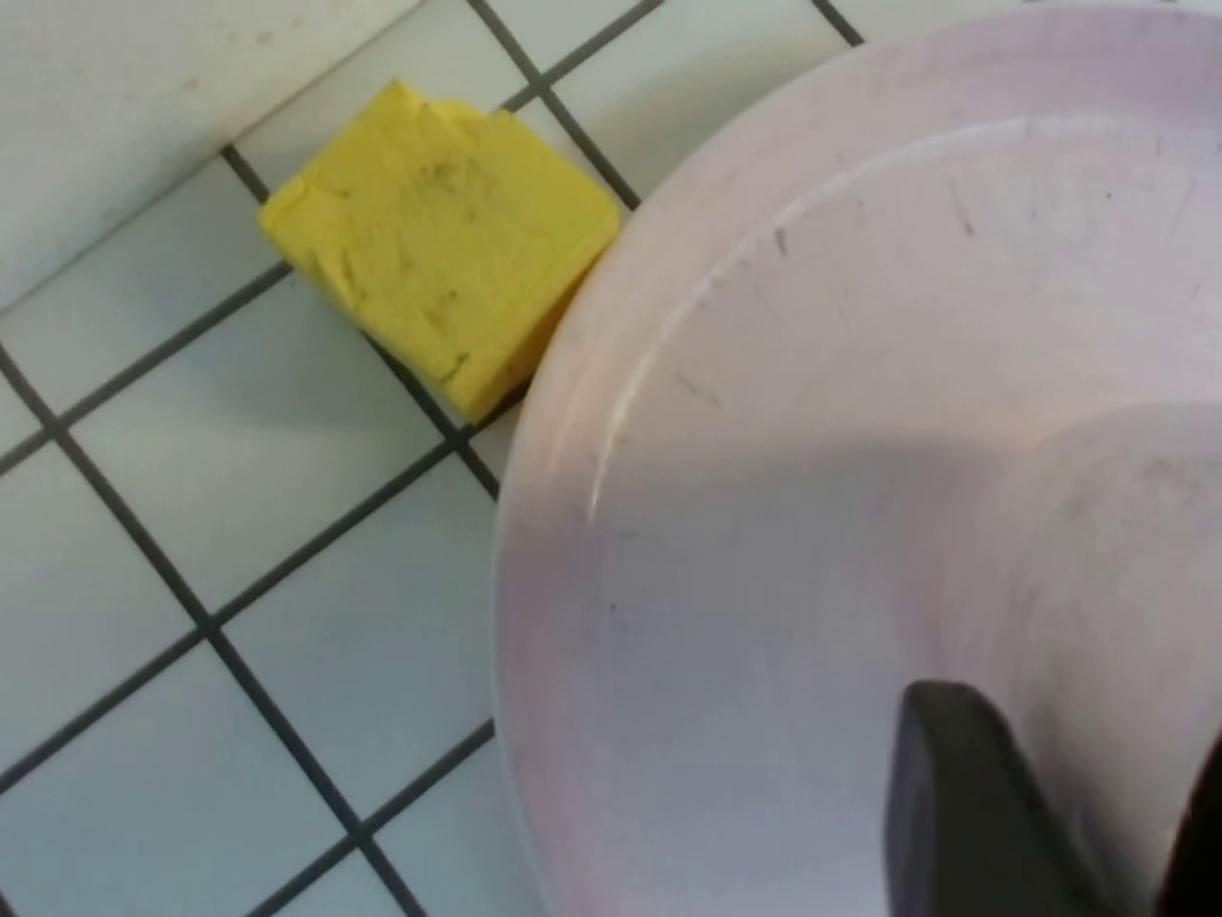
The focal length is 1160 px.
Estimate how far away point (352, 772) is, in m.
0.185
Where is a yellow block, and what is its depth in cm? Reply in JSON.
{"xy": [449, 239], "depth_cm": 17.2}
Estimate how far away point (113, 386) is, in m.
0.197
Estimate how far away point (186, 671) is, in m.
0.188
